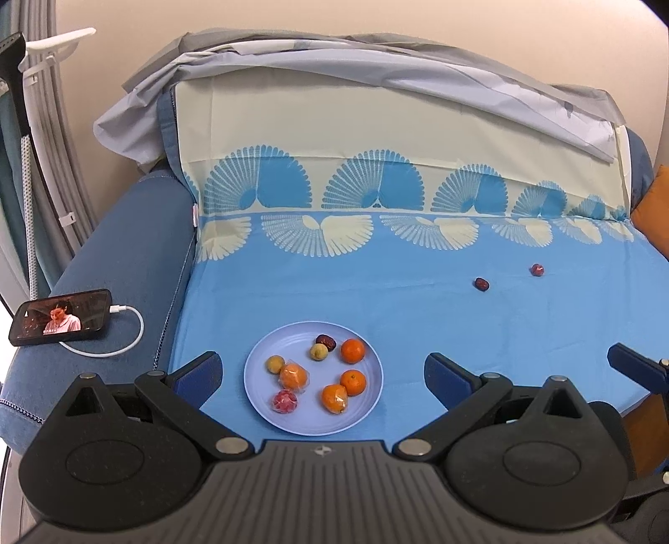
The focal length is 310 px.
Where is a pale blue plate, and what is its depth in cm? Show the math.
Pixel: (291, 340)
Edge pixels: (243, 378), (383, 378)
Span in the image = 383 - 243 = 140 px
Real span ~ 20.5 cm
Distance = focal length * real span / span in the image = 310 * 20.5 / 140 = 45.4 cm
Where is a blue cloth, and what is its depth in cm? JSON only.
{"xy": [138, 254], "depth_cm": 45.7}
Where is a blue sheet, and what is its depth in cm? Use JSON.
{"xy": [402, 289], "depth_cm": 61.8}
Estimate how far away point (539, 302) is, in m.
0.582
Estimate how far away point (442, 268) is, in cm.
66.9
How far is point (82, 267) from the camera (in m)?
0.386
